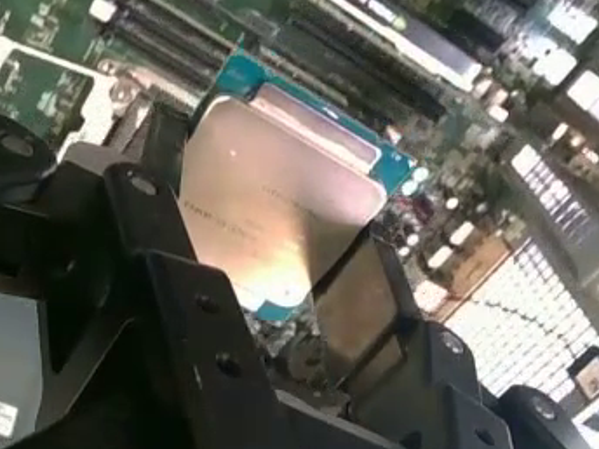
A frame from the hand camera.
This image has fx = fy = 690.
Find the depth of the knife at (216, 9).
not in view
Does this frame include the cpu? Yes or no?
yes
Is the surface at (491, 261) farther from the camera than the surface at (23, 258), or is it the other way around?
the surface at (491, 261)
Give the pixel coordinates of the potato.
not in frame
